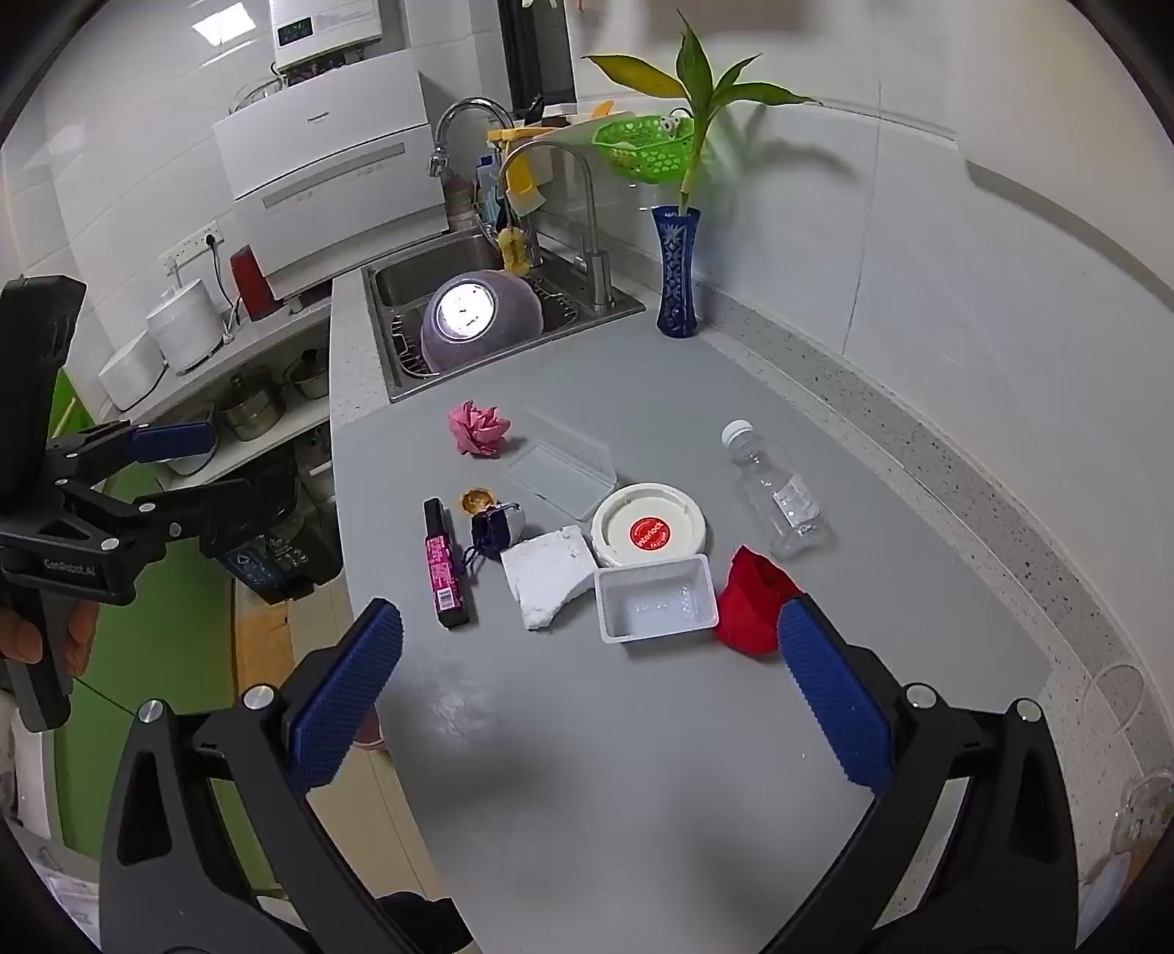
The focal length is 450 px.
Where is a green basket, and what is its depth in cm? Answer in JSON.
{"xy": [642, 150], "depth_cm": 41.8}
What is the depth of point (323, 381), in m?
1.333
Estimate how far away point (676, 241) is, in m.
0.493
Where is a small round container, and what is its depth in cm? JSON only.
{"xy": [646, 521], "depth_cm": 38.2}
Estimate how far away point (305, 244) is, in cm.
91.1
